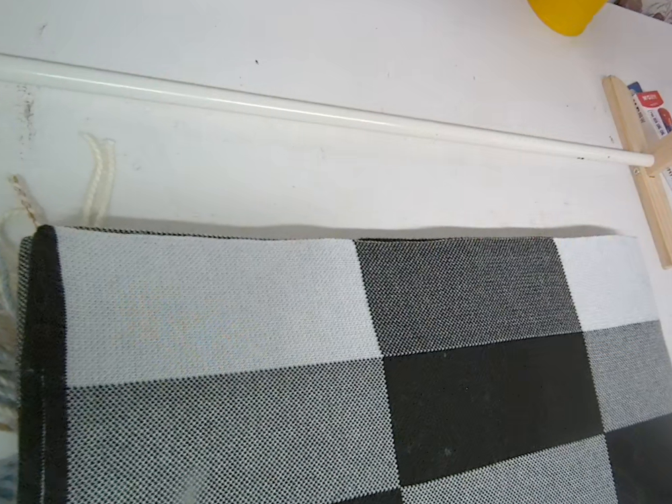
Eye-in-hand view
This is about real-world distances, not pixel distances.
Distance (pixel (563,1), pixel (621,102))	12.3 centimeters
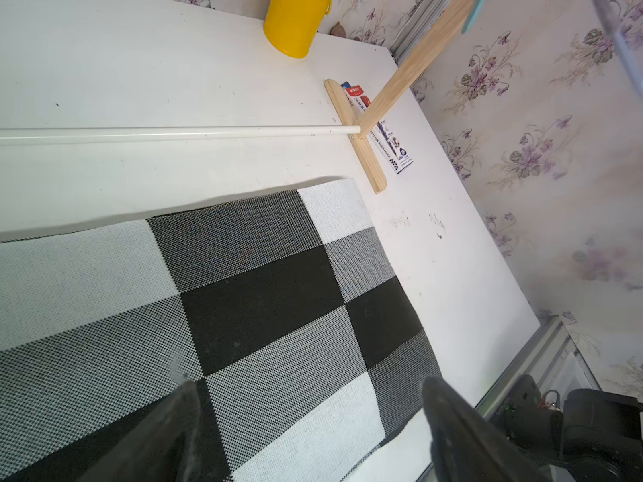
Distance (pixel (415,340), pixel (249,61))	47.1 centimeters
